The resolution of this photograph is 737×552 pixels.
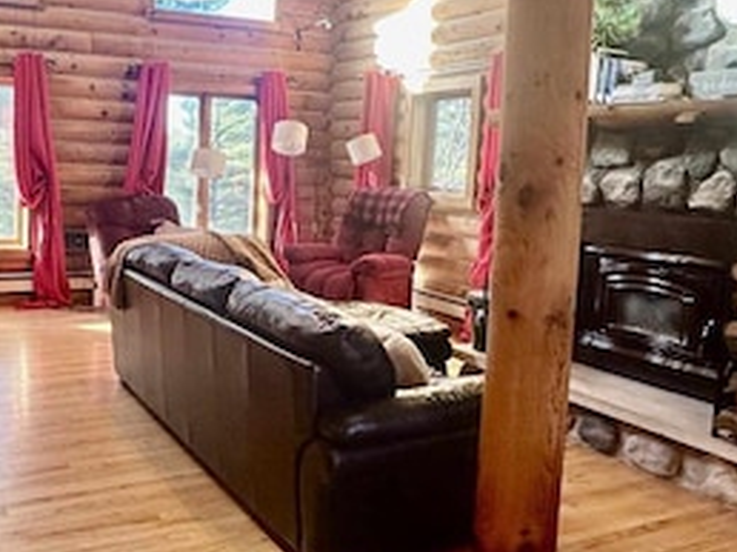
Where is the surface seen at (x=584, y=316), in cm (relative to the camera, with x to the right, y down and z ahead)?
(106, 18, 440)

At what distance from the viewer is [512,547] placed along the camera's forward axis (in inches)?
91.5

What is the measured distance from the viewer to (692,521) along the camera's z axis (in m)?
3.36

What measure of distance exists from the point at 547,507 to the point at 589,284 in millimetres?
2212

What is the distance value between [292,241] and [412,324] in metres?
3.55

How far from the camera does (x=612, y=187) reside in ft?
14.0

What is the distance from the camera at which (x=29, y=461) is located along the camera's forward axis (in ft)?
10.3

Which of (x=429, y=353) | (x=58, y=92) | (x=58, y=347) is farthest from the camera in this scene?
(x=58, y=92)

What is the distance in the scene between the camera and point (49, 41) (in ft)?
20.4

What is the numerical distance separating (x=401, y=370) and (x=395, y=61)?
17.2 feet

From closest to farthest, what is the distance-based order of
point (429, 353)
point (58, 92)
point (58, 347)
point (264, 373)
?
point (264, 373) → point (429, 353) → point (58, 347) → point (58, 92)

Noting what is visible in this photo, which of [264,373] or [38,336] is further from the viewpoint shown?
[38,336]

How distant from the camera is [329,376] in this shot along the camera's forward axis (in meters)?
2.47

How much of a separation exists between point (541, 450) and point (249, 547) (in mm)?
1071

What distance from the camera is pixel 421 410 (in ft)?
8.51

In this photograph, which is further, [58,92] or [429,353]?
[58,92]

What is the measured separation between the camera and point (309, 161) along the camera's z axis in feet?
26.3

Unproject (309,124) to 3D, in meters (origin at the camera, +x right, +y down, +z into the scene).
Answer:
(-0.67, -1.60, 7.92)

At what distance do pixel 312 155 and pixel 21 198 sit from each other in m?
3.08

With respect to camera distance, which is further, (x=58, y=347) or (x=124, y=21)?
(x=124, y=21)

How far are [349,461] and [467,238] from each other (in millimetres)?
4635

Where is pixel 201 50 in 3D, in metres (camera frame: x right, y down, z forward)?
(-1.66, -2.21, 7.12)

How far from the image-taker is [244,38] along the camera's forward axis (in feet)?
24.2
